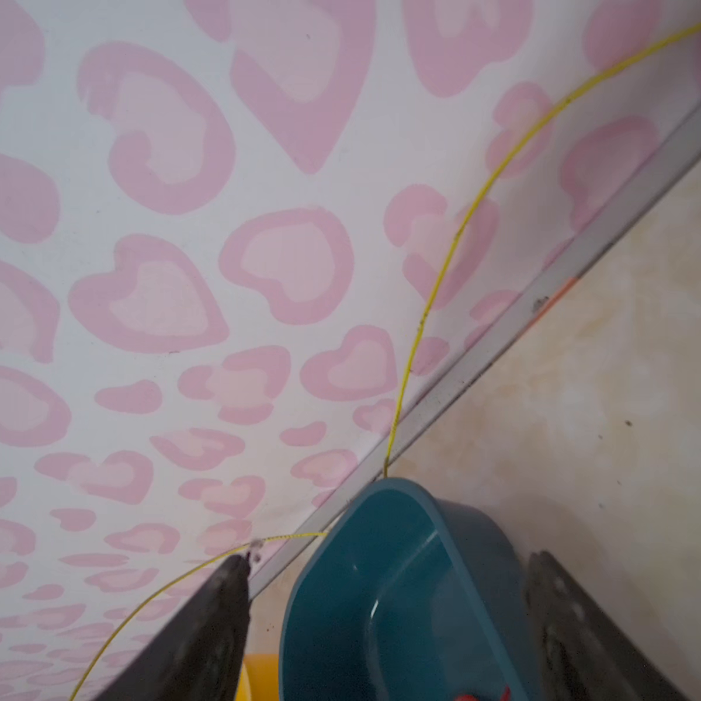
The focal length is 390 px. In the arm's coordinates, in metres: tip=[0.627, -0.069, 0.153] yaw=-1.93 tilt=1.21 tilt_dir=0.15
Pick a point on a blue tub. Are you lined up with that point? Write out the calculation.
Blue tub: at (405, 624)
Where the gripper would land if it went straight down: (630, 573)
Gap right in the image: about -0.141 m
Gap up in the image: about -0.026 m
Image right, in the arm's axes = (cos(yaw), sin(yaw)) = (cos(-1.93), sin(-1.93)) = (-0.352, -0.936)
Image up, in the arm's axes = (-sin(yaw), cos(yaw)) = (0.936, -0.352)
Move = gap right * image right + gap up * image up = -0.141 * (-0.352, -0.936) + (-0.026) * (0.936, -0.352) = (0.025, 0.141) m
New position = tip + move = (0.627, -0.069) + (0.025, 0.141) = (0.652, 0.072) m
Distance to move = sqrt(0.025^2 + 0.141^2) = 0.143 m
Lined up (within 0.02 m)? 0.143 >= 0.02, so no
